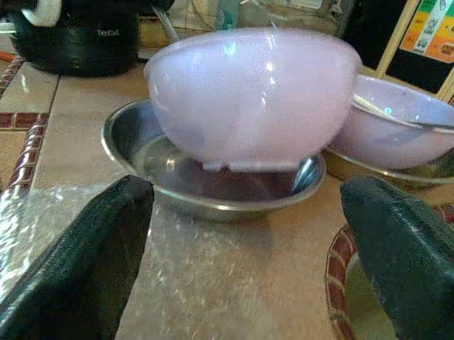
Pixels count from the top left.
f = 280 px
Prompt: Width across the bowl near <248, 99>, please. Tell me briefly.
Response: 7.8 cm wide.

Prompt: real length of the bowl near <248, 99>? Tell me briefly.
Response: Maybe 11.9 cm.

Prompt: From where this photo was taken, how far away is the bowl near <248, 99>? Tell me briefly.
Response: 14.6 cm from the camera.

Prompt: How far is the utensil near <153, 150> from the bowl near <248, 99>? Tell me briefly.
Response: I get 11.3 cm.

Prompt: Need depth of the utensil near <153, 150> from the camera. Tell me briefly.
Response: Roughly 23.0 cm.

